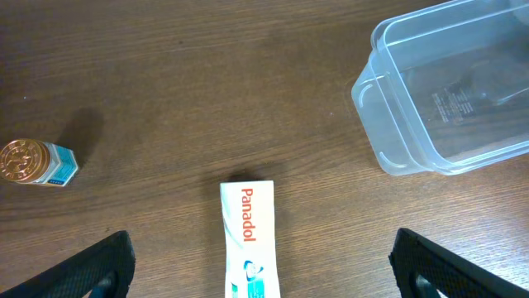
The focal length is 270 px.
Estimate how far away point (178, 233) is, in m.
0.268
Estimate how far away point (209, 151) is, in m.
0.288
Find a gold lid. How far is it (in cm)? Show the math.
Position in the image: (25, 154)
Edges: (25, 139), (25, 182)
Size in the image = 182 − 139 = 43 px
Real size ≈ 3.8 cm
Distance from the camera = focal length × real size ÷ size in the image = 270 × 3.8 ÷ 43 = 23.9 cm
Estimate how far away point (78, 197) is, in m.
0.274
